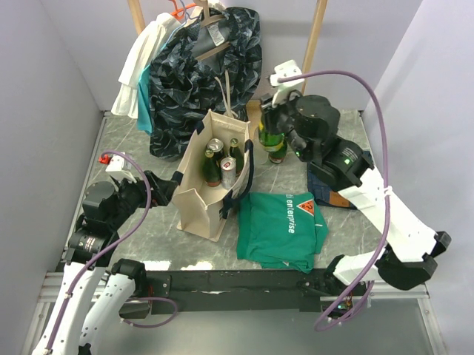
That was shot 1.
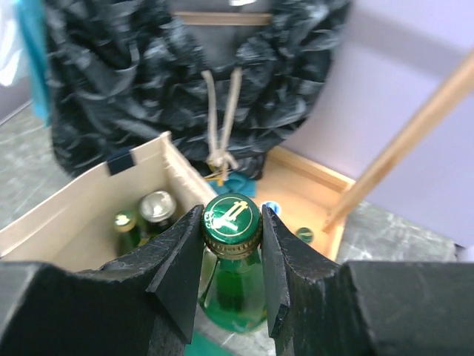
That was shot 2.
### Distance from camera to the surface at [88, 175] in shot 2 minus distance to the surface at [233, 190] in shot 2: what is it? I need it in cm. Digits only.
-28.7

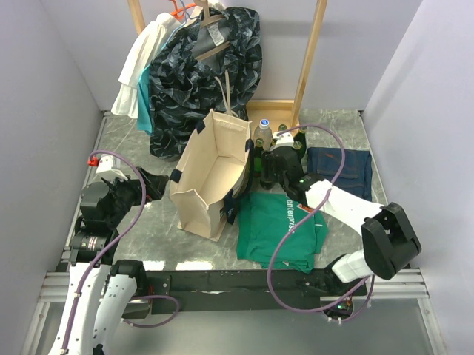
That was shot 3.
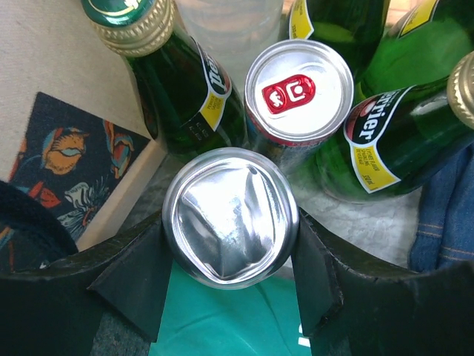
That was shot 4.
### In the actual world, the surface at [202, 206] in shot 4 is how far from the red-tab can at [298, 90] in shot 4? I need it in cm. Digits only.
7.2

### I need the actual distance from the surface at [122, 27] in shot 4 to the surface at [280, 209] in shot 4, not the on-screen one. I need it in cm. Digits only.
8.3

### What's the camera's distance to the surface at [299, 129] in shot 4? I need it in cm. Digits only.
13.9

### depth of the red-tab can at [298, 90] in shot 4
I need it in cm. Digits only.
13.8

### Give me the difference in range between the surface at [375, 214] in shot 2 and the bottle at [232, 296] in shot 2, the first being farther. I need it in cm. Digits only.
56.9

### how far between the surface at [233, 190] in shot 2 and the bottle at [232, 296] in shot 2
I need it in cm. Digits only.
50.6

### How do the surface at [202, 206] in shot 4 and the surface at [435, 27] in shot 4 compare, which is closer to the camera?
surface at [202, 206] in shot 4

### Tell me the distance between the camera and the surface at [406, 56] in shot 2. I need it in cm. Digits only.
47.7

